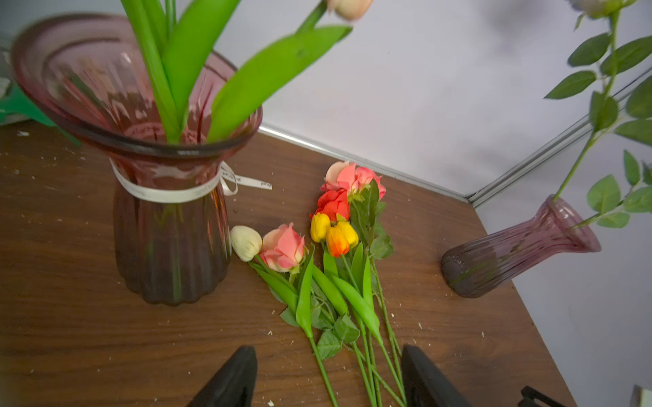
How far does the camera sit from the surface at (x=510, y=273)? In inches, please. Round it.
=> about 16 inches
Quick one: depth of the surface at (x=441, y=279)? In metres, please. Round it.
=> about 0.48 metres
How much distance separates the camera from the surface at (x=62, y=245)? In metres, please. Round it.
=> about 0.24 metres
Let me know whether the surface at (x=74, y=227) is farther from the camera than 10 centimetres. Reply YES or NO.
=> YES
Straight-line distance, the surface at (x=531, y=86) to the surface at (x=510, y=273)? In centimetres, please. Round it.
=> about 37 centimetres
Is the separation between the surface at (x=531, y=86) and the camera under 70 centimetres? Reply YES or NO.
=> YES
